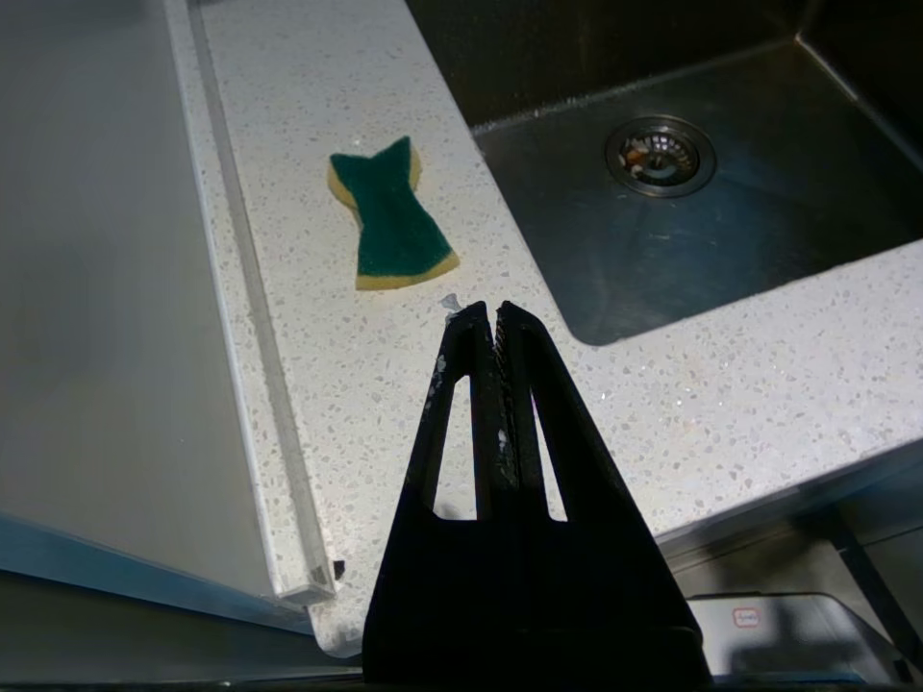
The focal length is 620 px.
Q1. To pick up the round drain near <658, 150>, how wide is it across, in cm?
A1. 11.6 cm

Q2. Guess how far the sponge near <406, 253> is from the lens. I need it in cm.
A2. 35.4 cm

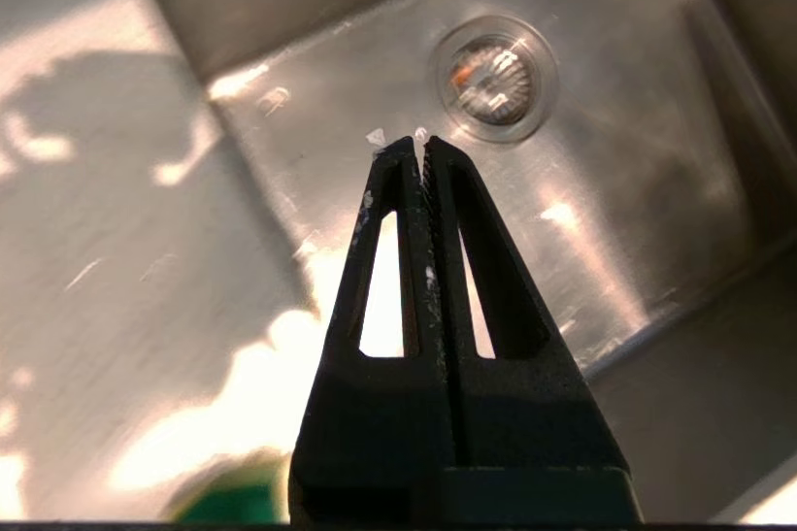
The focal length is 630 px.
Q3. To pick up the drain near <492, 56>, how wide is it across, in cm?
A3. 10.6 cm

Q4. Guess how far the drain near <492, 56> is from the lens. I need it in cm.
A4. 54.3 cm

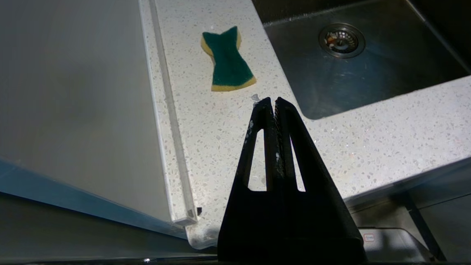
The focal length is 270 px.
Q5. Guess how far the sponge near <234, 77> is from the lens. I need it in cm.
A5. 35.4 cm

